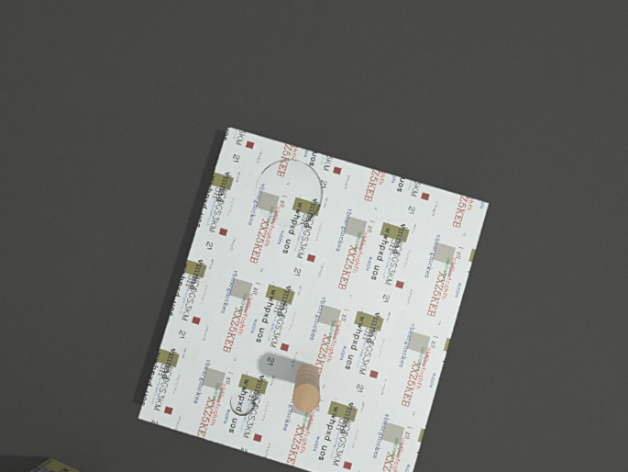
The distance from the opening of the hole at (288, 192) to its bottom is 0.004 m.
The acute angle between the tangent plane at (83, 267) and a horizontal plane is 0°.
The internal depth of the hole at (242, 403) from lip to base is 0.005 m.
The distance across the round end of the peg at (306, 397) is 0.013 m.
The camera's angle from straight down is 4°.
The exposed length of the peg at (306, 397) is 0.066 m.
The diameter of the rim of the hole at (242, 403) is 0.015 m.
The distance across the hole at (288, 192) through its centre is 0.040 m.
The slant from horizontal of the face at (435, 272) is 0°.
